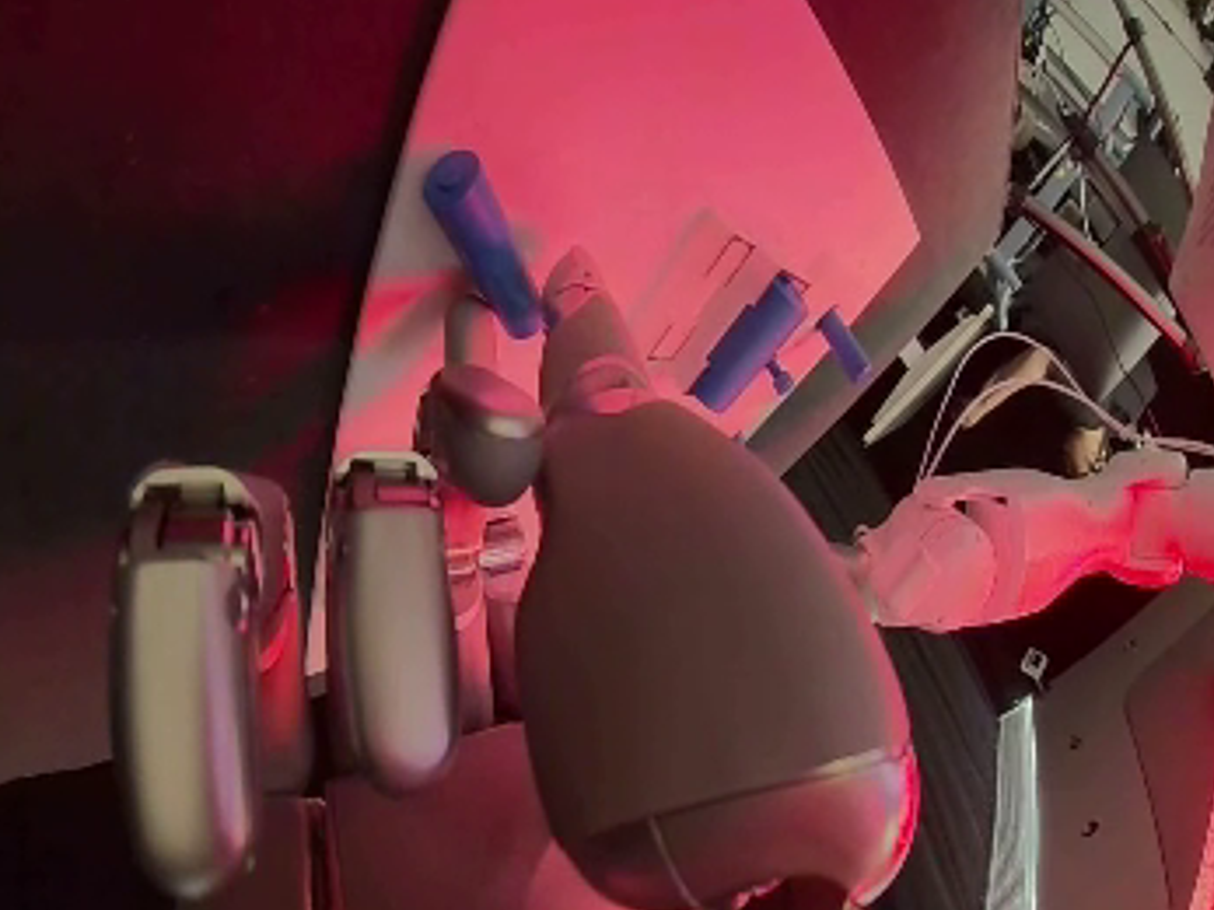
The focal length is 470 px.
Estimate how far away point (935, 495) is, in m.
0.331
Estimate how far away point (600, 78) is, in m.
0.105
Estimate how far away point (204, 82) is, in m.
0.064
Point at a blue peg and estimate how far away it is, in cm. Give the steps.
Position in the image: (477, 236)
Edges: (441, 160), (530, 338)
Size in pixels = √((530 − 441)² + (338 − 160)²) = 199 px
True size ≈ 4.7 cm
Distance from the camera = focal length × true size / size in pixels = 470 × 4.7 / 199 = 11.1 cm
